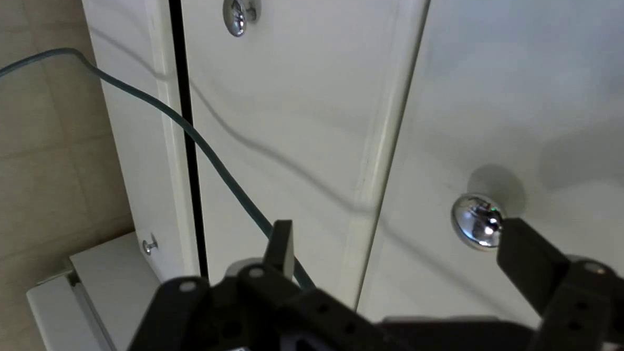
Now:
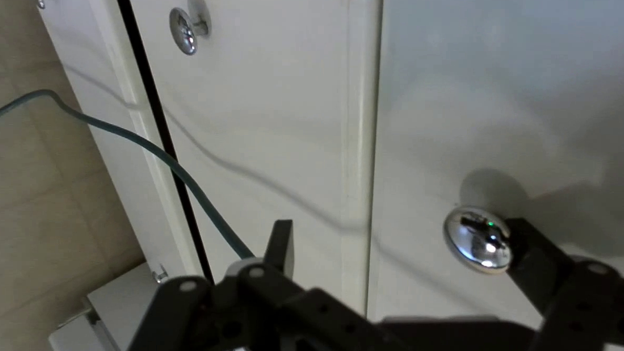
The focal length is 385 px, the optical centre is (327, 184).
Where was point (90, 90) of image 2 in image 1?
[115, 55]
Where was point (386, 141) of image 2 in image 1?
[409, 134]
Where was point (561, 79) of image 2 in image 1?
[566, 97]
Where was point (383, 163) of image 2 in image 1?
[403, 153]
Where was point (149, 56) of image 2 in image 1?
[188, 31]
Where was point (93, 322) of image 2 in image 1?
[73, 284]
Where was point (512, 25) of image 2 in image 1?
[534, 49]
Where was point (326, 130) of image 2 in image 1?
[355, 118]
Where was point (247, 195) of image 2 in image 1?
[263, 172]
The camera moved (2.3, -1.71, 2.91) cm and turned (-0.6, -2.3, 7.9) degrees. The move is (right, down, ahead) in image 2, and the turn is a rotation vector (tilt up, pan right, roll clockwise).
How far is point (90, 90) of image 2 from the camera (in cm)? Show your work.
Same point in image 1: (115, 55)
Lens distortion: small
With the camera's turn undone = (115, 55) rotated by (0.6, 2.3, -7.9) degrees = (119, 82)
Shift in x = 119 − 90 = 29 px
Pixels from centre = 119 − 327 = -208 px
Depth = (focal length × move right − pixels from centre × move ahead) / shift = (385 × 2.3 − (-208) × 2.91) / 29 = (885.5 − (-605.28)) / 29 = 1490.78 / 29 = 51.4 cm
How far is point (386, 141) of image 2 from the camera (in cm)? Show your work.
Same point in image 1: (409, 134)
Lens distortion: small
With the camera's turn undone = (409, 134) rotated by (0.6, 2.3, -7.9) degrees = (417, 117)
Shift in x = 417 − 386 = 31 px
Pixels from centre = 417 − 327 = 90 px
Depth = (focal length × move right − pixels from centre × move ahead) / shift = (385 × 2.3 − 90 × 2.91) / 31 = (885.5 − 261.9) / 31 = 623.6 / 31 = 20.1 cm
